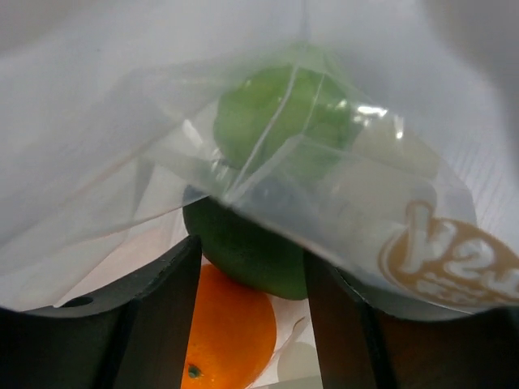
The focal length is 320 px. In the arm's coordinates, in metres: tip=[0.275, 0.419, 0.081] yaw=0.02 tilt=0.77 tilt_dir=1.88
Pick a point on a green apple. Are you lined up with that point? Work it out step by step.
Green apple: pixel (272, 121)
Going straight down, the gripper lands at: (251, 240)
Offset right in the picture ≈ 0.001 m
Offset up in the picture ≈ 0.057 m
Picture right, in the arm's axes = (cos(yaw), sin(yaw)) = (cos(0.02), sin(0.02)) = (1.000, 0.020)
Picture up, in the arm's axes = (-sin(yaw), cos(yaw)) = (-0.020, 1.000)
Move = offset right · picture right + offset up · picture up = 0.001 · (1.000, 0.020) + 0.057 · (-0.020, 1.000) = (0.000, 0.057) m
Target = tip + move = (0.275, 0.419) + (0.000, 0.057) = (0.275, 0.476) m
Distance to move = √(0.000² + 0.057²) = 0.057 m
Lined up (within 0.02 m)? 0.057 ≥ 0.02, so no
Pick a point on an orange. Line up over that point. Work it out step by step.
Orange: pixel (227, 340)
Going straight down, the gripper lands at: (251, 240)
Offset right in the picture ≈ -0.009 m
Offset up in the picture ≈ -0.046 m
Picture right, in the arm's axes = (cos(yaw), sin(yaw)) = (cos(0.02), sin(0.02)) = (1.000, 0.020)
Picture up, in the arm's axes = (-sin(yaw), cos(yaw)) = (-0.020, 1.000)
Move = offset right · picture right + offset up · picture up = -0.009 · (1.000, 0.020) + (-0.046) · (-0.020, 1.000) = (-0.008, -0.046) m
Target = tip + move = (0.275, 0.419) + (-0.008, -0.046) = (0.267, 0.373) m
Distance to move = √((-0.008)² + (-0.046)²) = 0.047 m
Lined up to begin with (within 0.02 m)? 0.047 ≥ 0.02, so no
